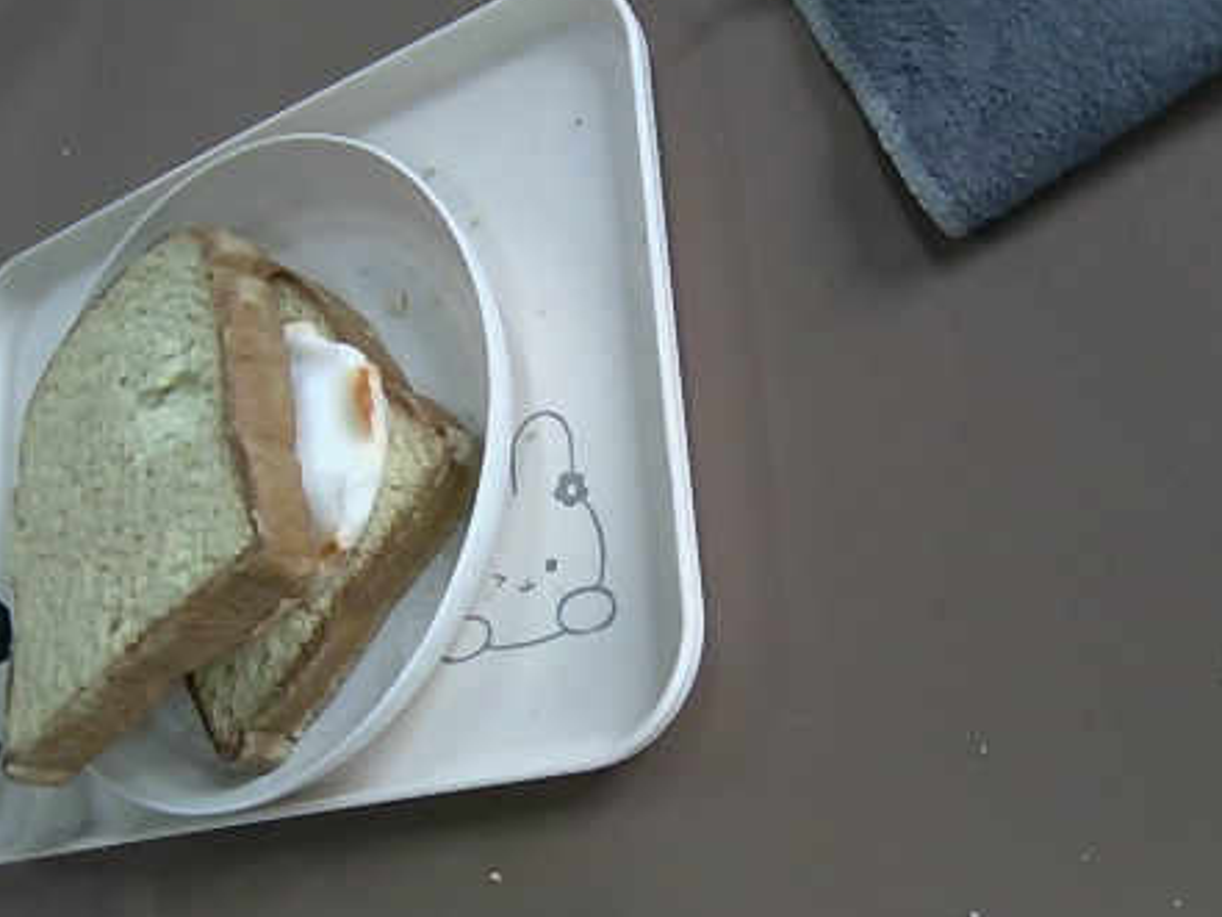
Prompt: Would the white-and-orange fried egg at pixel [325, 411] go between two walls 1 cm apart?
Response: no

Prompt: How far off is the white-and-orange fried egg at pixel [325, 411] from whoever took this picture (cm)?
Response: 34.2 cm

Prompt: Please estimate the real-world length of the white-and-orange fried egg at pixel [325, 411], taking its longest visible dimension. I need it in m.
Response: 0.057 m

